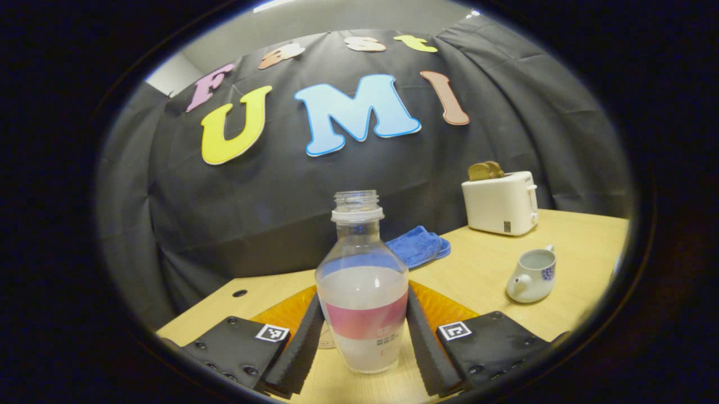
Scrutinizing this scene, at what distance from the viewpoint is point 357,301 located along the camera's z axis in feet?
0.28

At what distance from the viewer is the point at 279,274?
1.754 ft

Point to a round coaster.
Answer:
[326,339]

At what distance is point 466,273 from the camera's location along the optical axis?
286mm

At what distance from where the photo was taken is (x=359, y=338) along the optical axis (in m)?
0.09

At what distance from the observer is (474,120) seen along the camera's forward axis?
21.30 inches

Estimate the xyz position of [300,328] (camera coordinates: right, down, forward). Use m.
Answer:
(-0.032, 0.076, 0.072)

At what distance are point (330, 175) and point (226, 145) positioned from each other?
0.43 m

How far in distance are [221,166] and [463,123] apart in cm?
91.5

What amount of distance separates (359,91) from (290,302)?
2.167 feet

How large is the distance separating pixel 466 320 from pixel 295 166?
552 mm

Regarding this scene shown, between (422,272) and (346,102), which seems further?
(346,102)

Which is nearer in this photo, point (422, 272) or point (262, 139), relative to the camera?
point (422, 272)

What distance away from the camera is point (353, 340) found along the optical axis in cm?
9.0

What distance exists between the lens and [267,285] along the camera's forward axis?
0.45 m

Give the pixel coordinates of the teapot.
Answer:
(533, 275)

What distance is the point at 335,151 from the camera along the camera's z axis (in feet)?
1.68

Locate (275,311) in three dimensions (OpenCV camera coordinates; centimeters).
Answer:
(-5.3, 7.6, 8.5)

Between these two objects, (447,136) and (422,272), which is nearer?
(422,272)
